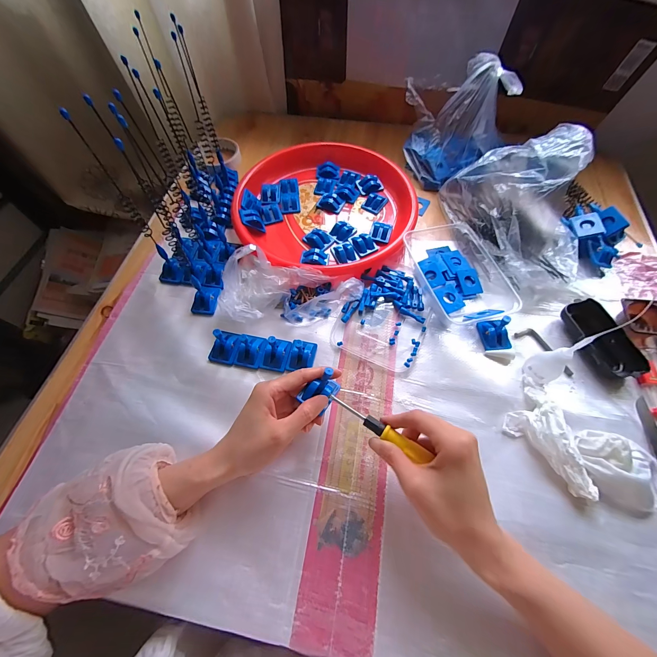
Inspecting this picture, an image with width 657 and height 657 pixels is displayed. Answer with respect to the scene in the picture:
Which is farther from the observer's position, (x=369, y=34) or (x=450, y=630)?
(x=369, y=34)

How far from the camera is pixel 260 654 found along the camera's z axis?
1.027 ft

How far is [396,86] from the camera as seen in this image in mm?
629

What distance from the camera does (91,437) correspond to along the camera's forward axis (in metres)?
0.36

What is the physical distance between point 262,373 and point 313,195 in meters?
0.35

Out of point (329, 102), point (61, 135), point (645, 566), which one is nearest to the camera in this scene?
point (645, 566)

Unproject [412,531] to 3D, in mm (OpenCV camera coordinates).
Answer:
(87, 209, 306)

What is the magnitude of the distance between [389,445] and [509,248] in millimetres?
339

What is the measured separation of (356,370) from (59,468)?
368mm

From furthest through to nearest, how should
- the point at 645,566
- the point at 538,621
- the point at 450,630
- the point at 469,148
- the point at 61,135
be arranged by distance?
the point at 61,135
the point at 469,148
the point at 645,566
the point at 450,630
the point at 538,621

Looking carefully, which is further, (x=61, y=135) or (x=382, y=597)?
(x=61, y=135)

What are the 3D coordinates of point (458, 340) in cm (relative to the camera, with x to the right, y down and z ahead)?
(18.0, 1.7, 41.2)

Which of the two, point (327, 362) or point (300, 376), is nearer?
point (300, 376)

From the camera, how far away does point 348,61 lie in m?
0.60

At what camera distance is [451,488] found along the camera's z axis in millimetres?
244

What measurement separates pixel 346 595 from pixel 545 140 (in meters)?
0.60

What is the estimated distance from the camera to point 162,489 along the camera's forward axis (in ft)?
0.91

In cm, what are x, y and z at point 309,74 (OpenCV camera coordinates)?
(-4.1, -54.2, 63.4)

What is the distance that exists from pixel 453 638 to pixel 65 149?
1.34m

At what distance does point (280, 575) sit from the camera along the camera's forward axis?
291mm

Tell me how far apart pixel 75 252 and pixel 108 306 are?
78.8cm

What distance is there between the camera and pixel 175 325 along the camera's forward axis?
0.42 metres

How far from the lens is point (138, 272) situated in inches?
18.59
